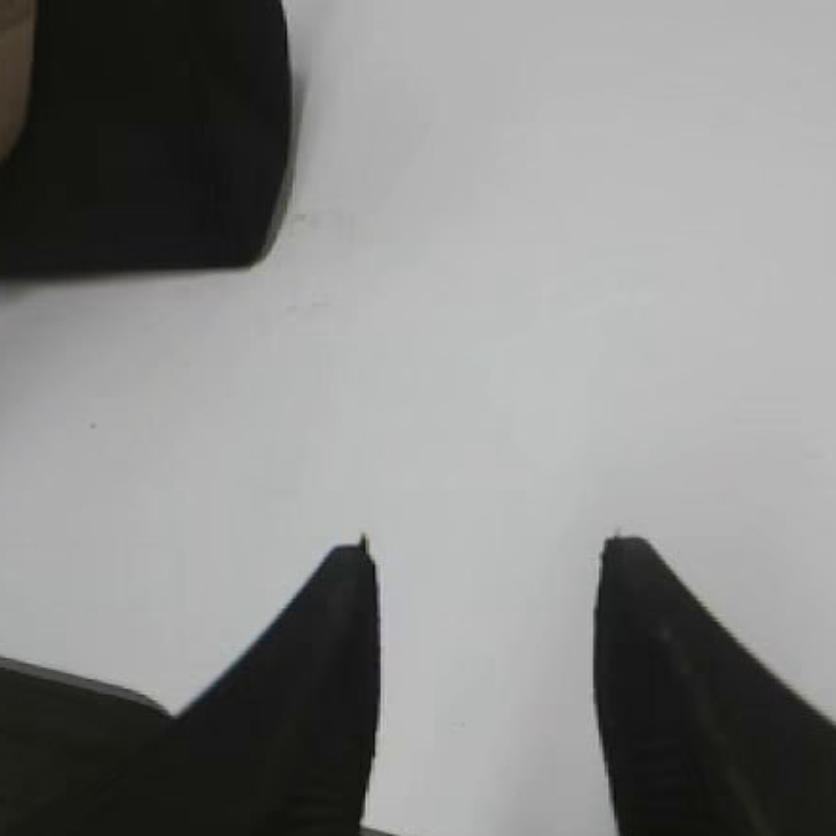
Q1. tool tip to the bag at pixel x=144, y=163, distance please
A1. About 335 mm straight-line.

